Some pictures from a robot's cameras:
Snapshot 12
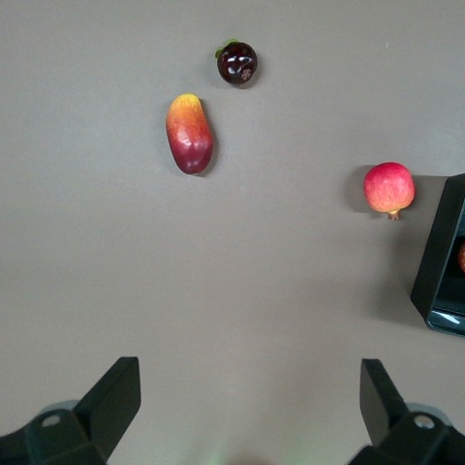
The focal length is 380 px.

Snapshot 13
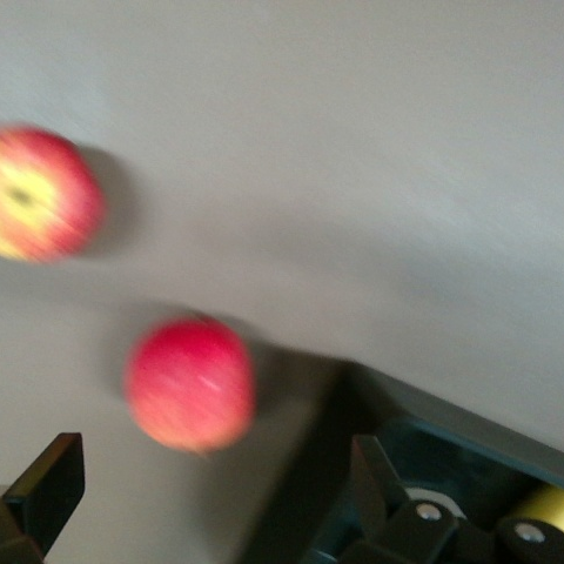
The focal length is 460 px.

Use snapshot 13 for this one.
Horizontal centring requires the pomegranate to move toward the right.
